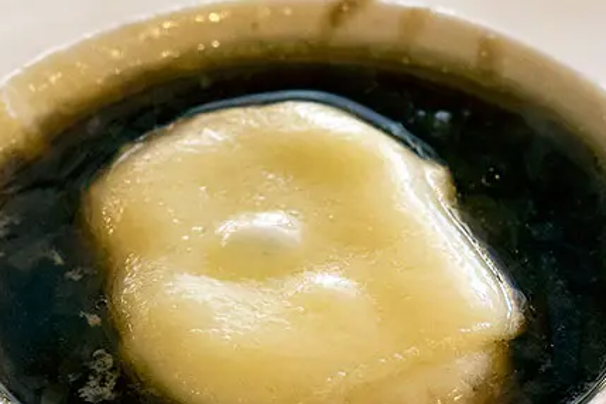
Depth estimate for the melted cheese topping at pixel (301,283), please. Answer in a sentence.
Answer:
The distance between the lens and the melted cheese topping at pixel (301,283) is 25.2 centimeters.
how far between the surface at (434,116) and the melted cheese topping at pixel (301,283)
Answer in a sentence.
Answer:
From the surface at (434,116) to the melted cheese topping at pixel (301,283) it is 5.6 centimeters.
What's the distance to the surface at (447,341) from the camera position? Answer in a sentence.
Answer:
The camera sees the surface at (447,341) at a depth of 24.8 centimeters.
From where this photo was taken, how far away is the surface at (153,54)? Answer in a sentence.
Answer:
Relative to the camera, the surface at (153,54) sits at a depth of 30.0 centimeters.
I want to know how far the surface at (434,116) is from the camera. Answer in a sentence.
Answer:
Measured from the camera, the surface at (434,116) is 29.4 centimeters away.
